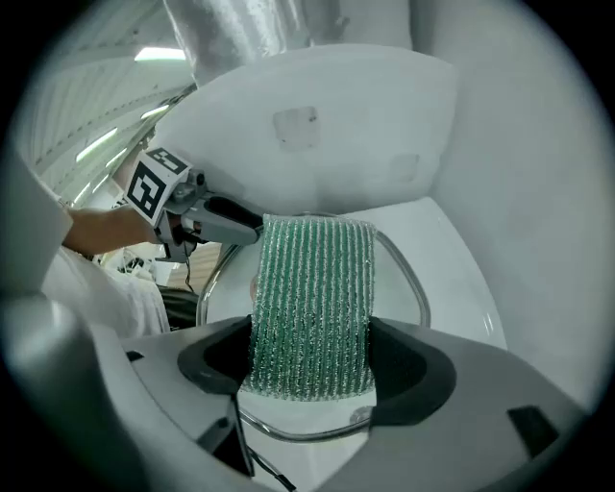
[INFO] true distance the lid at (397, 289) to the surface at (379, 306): 3 cm
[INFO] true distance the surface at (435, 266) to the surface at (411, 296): 6 cm
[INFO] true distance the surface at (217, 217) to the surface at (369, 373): 22 cm
